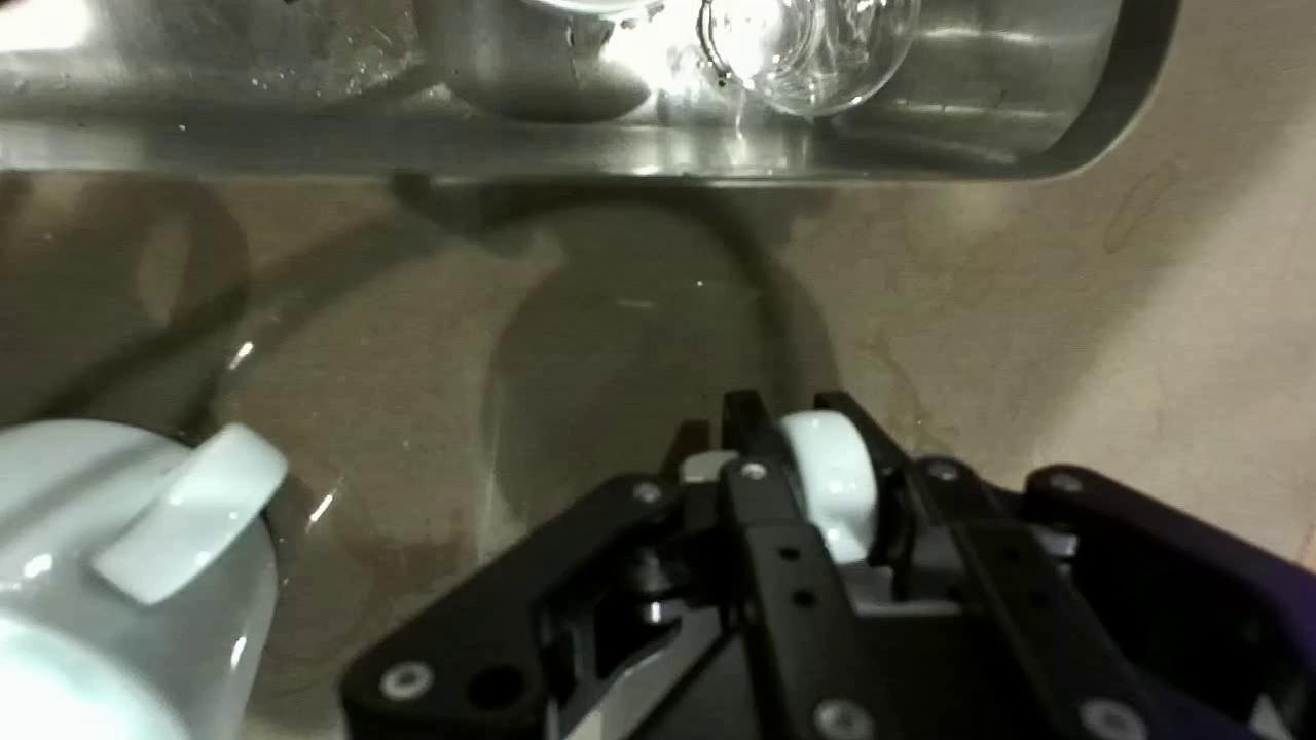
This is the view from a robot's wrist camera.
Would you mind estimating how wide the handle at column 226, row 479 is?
About 1.3cm
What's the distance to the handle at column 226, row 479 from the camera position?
About 12.8cm
